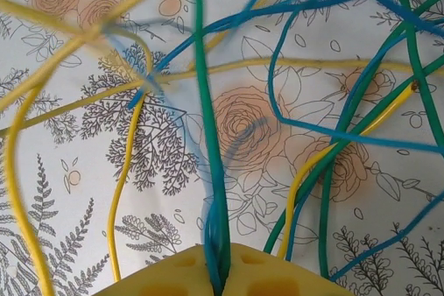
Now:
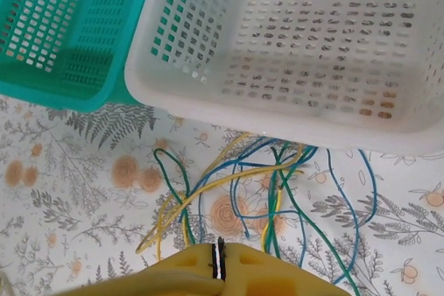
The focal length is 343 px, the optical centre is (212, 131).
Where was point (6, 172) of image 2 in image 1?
out of view
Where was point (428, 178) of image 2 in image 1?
out of view
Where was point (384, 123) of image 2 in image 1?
out of view
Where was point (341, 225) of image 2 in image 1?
out of view
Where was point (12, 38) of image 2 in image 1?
out of view
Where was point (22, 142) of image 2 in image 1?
out of view
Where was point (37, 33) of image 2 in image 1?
out of view
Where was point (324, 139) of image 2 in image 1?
out of view
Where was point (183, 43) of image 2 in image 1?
out of view
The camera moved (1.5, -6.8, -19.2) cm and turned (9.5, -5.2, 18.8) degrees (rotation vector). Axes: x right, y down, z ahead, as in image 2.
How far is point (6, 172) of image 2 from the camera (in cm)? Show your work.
Same point in image 1: out of view, so can't triangulate
Estimated depth ≈ 52.1 cm
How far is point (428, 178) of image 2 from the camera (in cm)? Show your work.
Same point in image 1: out of view, so can't triangulate
Estimated depth ≈ 27.4 cm
